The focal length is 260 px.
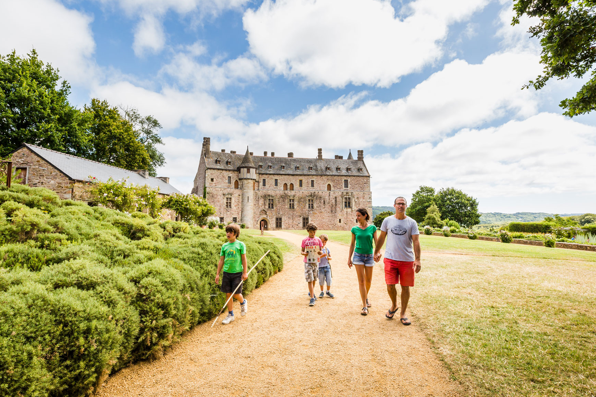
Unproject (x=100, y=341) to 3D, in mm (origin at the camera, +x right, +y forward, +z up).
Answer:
(-2269, 3038, -1633)

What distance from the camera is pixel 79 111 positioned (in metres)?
25.5

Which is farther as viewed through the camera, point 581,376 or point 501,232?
point 501,232

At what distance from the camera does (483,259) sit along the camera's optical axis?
458 inches

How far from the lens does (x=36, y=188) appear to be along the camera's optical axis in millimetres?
7638

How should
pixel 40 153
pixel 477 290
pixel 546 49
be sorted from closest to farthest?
1. pixel 546 49
2. pixel 477 290
3. pixel 40 153

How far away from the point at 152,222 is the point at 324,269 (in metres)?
6.29

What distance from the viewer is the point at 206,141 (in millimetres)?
38672

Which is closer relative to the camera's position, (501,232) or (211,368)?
(211,368)

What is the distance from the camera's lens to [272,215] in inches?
1591

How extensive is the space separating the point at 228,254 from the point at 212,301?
1.10 metres

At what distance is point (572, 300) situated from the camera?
5.91 metres

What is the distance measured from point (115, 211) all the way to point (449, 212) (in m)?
54.1

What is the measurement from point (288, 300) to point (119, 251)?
393cm

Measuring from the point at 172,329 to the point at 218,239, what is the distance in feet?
15.0

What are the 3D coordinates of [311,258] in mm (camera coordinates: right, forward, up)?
(330, 6354, -1438)

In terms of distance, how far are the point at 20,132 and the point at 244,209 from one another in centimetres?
2348

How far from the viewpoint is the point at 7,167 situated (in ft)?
26.3

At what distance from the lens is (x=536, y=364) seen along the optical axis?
3519 mm

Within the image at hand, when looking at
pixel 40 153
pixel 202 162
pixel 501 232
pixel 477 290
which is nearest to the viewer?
pixel 477 290

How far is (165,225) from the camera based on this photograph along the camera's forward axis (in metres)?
8.99

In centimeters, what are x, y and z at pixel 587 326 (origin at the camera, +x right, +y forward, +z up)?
(504, 457, -222)

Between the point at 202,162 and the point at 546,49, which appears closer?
the point at 546,49
